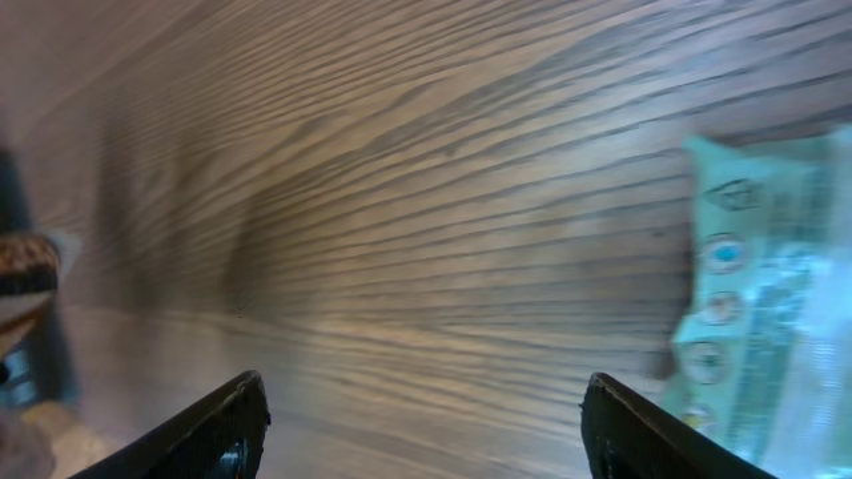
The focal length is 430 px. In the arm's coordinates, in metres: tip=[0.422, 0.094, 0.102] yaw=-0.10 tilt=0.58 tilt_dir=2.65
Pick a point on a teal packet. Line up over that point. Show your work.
Teal packet: pixel (762, 381)
Spot straight below the gripper: (555, 272)
Error right in the picture ≈ 0.070 m
Error up in the picture ≈ -0.012 m
Picture right, in the arm's axes = (cos(yaw), sin(yaw)) = (cos(-0.10), sin(-0.10)) = (0.995, -0.100)
Picture up, in the arm's axes = (-sin(yaw), cos(yaw)) = (0.100, 0.995)
Move = error right * picture right + error up * picture up = 0.070 * (0.995, -0.100) + (-0.012) * (0.100, 0.995) = (0.068, -0.019) m
New position = tip + move = (0.422, 0.094) + (0.068, -0.019) = (0.490, 0.075) m
Length of the move = sqrt(0.068^2 + (-0.019)^2) = 0.071 m
Already lined up (within 0.02 m)? 0.071 >= 0.02, so no
